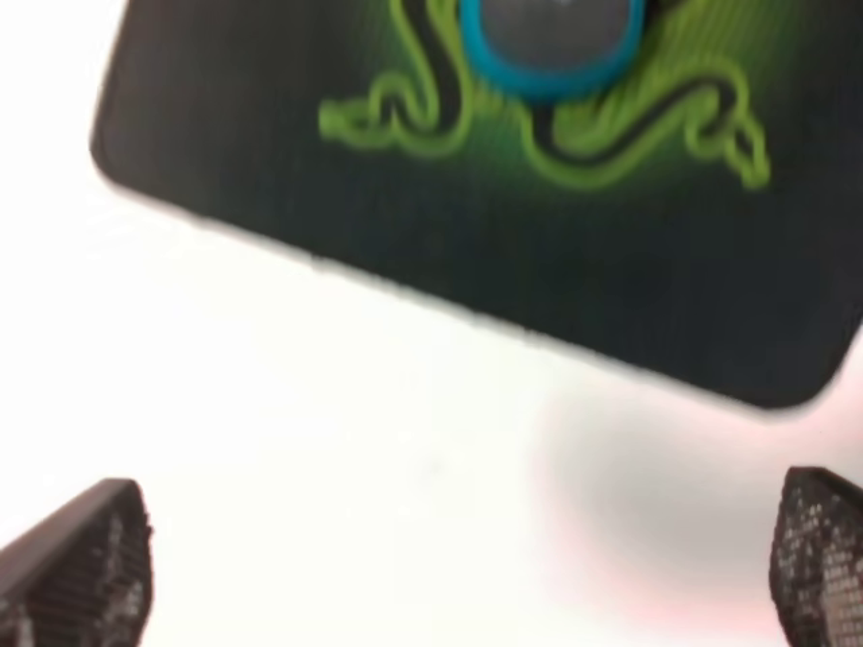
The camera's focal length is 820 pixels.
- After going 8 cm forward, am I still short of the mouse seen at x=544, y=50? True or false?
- True
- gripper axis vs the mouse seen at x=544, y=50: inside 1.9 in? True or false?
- False
